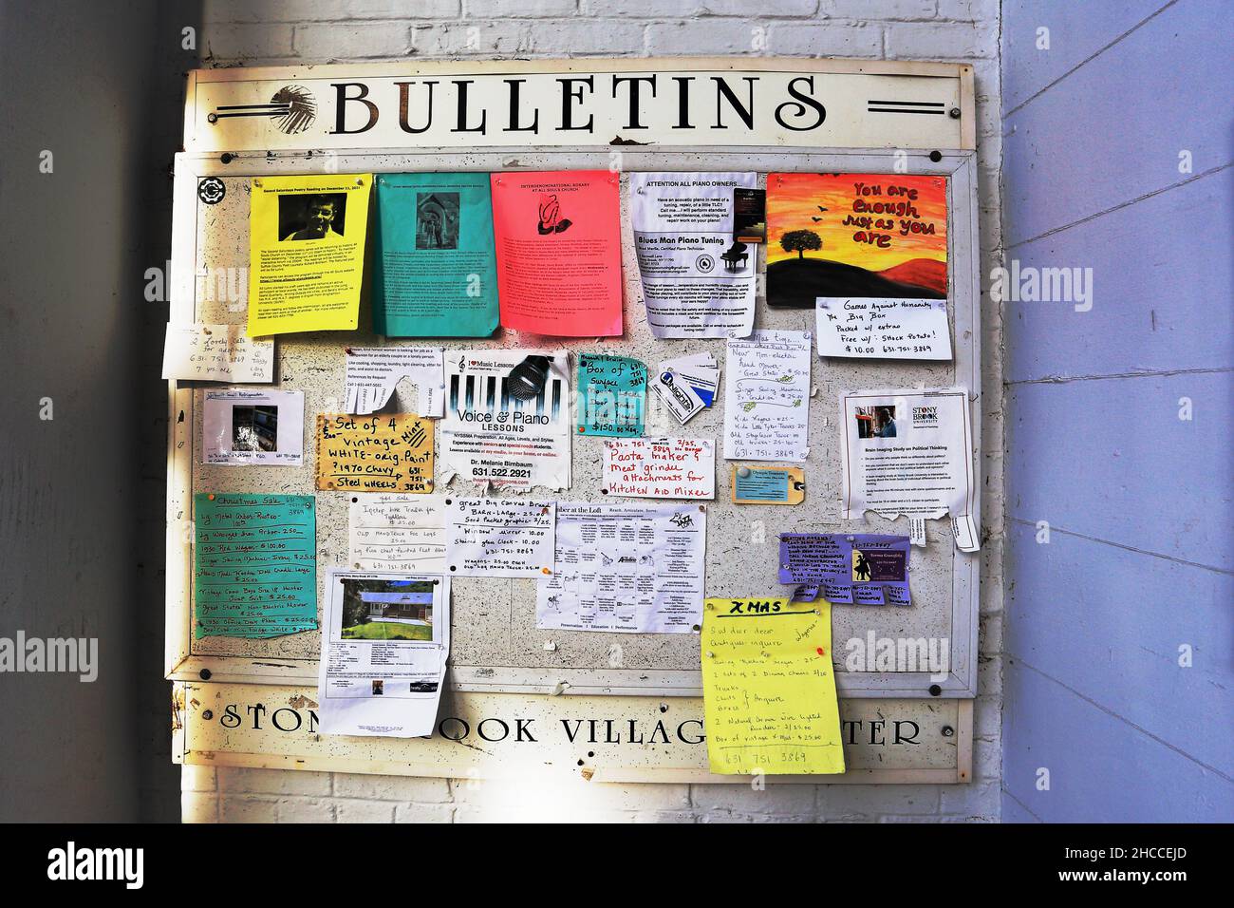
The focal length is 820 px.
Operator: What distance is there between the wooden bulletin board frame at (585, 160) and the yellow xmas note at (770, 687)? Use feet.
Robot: 3.0
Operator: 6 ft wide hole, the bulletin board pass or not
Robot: yep
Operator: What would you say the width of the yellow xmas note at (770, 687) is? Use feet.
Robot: 0.7
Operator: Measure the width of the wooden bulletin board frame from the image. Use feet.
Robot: 4.4
